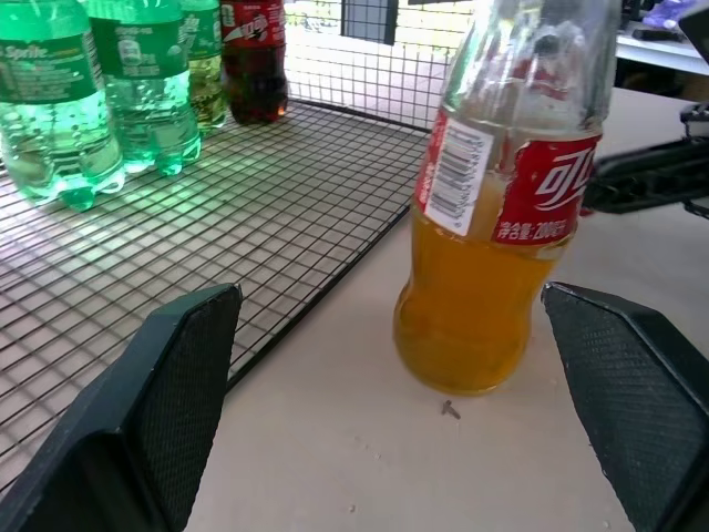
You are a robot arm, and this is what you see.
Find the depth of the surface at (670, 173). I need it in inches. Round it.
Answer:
8 inches.
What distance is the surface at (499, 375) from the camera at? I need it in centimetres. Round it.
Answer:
19 centimetres.
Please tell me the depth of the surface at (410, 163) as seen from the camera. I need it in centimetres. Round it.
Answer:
35 centimetres.
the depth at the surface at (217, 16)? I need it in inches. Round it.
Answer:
13 inches.
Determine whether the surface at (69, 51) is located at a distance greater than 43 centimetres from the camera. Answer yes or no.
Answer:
No.
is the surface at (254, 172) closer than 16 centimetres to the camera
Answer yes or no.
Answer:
No.
